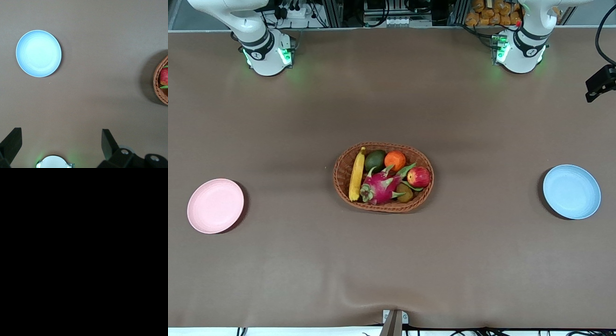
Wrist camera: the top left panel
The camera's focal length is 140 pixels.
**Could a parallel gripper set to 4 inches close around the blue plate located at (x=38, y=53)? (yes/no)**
no

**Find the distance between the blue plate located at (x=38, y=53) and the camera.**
59.7 centimeters

